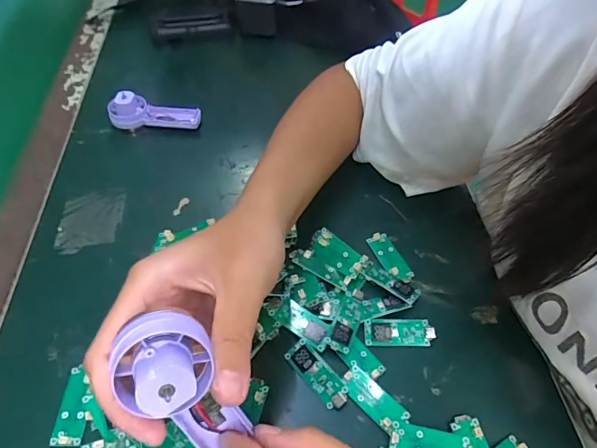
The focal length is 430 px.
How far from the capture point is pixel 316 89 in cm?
37.0

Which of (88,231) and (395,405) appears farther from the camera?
(88,231)

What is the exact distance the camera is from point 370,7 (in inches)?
21.96

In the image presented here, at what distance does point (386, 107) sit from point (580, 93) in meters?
0.151

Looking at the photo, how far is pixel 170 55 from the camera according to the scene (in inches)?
21.15

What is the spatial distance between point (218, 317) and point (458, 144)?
0.755ft

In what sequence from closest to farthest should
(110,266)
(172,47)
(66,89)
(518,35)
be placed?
(518,35), (110,266), (66,89), (172,47)

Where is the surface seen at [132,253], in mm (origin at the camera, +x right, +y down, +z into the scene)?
(-141, 25, 361)

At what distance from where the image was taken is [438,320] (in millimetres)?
329

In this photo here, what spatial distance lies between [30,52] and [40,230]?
506 mm

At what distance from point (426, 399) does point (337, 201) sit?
0.186m

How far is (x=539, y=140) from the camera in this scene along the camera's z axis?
23.3 cm

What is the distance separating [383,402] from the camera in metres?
0.286

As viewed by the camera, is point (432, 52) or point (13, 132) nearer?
point (432, 52)

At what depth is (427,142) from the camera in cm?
33.8

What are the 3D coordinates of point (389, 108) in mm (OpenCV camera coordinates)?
(74, -94, 347)

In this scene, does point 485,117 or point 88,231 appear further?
point 88,231

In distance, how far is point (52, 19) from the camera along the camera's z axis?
709 mm

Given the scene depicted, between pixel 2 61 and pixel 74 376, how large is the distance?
64.4 centimetres

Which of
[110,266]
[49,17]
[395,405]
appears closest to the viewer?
[395,405]

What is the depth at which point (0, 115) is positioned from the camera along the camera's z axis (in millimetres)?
715

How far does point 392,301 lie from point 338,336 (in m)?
0.055

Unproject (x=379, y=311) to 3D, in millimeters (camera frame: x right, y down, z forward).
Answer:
(62, 66, 325)
